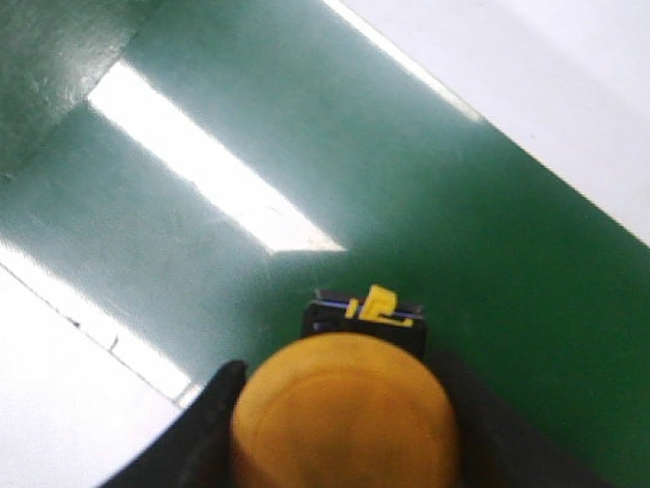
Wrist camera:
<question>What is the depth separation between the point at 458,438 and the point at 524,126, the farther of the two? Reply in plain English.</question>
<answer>The point at 524,126 sits 19.1cm further back.</answer>
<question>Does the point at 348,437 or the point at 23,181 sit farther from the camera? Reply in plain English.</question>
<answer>The point at 23,181, by depth.</answer>
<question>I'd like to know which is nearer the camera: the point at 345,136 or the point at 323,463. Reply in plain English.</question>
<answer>It's the point at 323,463.</answer>
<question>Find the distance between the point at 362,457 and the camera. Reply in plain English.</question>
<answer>Depth: 8.9cm.</answer>
